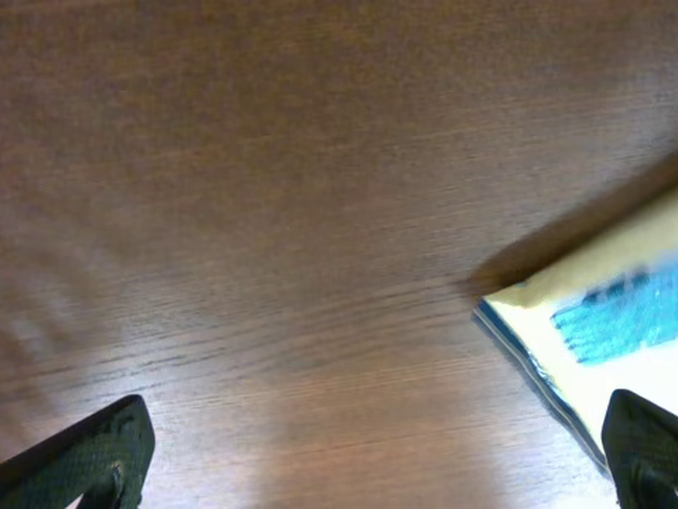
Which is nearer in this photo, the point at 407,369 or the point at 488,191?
the point at 488,191

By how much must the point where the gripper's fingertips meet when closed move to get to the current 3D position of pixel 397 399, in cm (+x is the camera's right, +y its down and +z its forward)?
(2.4, 4.4, 15.0)

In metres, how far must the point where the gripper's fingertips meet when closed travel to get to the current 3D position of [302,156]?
0.117

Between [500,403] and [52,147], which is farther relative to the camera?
[500,403]

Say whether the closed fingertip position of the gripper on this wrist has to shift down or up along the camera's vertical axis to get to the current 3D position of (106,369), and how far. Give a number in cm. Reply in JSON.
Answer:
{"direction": "down", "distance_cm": 2.2}

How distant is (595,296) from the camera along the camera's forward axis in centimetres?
18.3

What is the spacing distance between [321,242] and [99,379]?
0.436ft

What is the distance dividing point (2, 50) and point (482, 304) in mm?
210

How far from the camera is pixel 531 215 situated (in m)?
0.196

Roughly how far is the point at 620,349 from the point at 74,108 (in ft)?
0.792

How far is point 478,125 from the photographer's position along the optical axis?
17.8cm

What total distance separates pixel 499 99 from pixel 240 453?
226 mm

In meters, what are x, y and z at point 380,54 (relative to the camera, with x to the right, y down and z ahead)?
(0.015, -0.073, 0.166)

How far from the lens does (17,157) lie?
184 millimetres

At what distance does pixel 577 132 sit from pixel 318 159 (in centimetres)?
10.6

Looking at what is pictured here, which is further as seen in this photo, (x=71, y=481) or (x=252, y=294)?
(x=252, y=294)

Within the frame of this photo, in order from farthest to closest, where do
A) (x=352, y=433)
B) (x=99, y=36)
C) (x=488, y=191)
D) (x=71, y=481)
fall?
(x=352, y=433) > (x=488, y=191) > (x=99, y=36) > (x=71, y=481)

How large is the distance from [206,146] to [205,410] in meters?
0.141

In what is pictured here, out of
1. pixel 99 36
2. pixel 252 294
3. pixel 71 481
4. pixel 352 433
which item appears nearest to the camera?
pixel 71 481

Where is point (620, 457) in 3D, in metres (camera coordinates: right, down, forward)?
(0.056, 0.040, 0.085)

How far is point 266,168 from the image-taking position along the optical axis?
18.6 cm

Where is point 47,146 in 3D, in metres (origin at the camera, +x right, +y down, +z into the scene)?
(-0.109, -0.041, 0.182)

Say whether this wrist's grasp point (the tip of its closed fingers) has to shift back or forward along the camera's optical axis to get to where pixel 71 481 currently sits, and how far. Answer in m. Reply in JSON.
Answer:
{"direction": "back", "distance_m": 0.019}

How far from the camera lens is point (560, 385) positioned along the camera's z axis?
0.210m

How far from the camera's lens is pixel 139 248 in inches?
7.96

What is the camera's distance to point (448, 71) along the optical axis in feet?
0.553

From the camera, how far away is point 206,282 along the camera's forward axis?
21.0 centimetres
